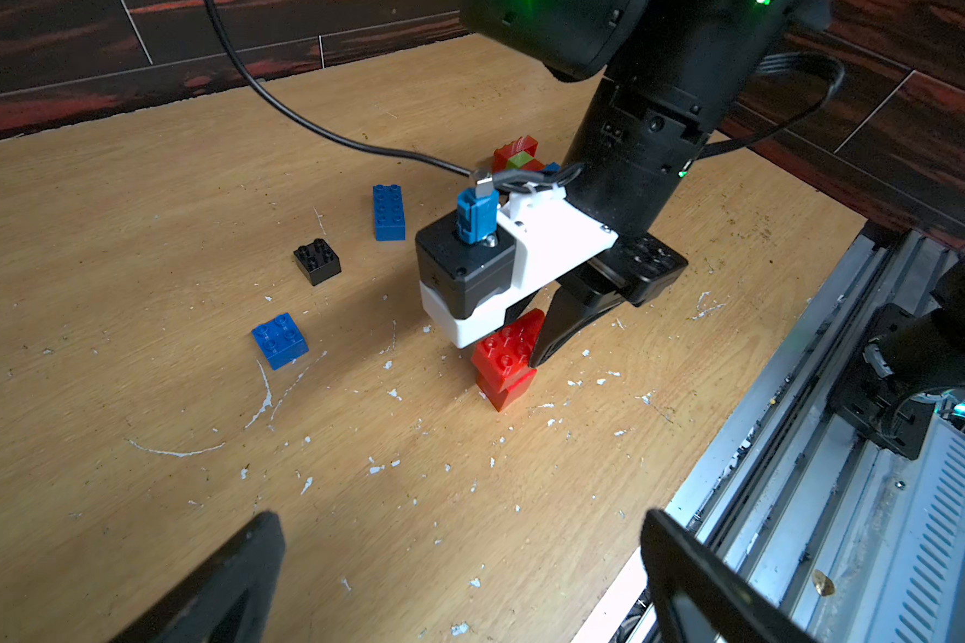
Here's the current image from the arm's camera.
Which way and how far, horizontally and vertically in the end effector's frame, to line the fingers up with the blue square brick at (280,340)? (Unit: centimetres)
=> Left: 14.0 centimetres, down: 6.4 centimetres.
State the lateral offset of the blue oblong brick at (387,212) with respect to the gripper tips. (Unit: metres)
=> Left: 0.068 metres.
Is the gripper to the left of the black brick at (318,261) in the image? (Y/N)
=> N.
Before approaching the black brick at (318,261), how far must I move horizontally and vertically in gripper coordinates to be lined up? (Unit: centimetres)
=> Left: 12.6 centimetres, down: 2.5 centimetres.
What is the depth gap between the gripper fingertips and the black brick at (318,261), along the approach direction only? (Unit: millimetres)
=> About 274 millimetres.
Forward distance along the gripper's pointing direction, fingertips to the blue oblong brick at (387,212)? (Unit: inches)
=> About 13.4 inches.
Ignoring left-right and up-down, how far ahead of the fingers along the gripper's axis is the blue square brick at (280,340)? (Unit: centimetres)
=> About 19.9 centimetres.
